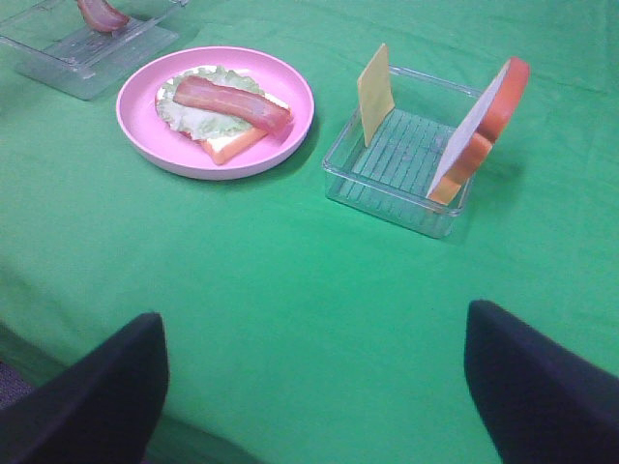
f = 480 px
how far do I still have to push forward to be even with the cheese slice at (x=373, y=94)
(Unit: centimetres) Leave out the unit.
42.5

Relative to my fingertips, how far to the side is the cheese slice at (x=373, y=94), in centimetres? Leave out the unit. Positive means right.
+7.7

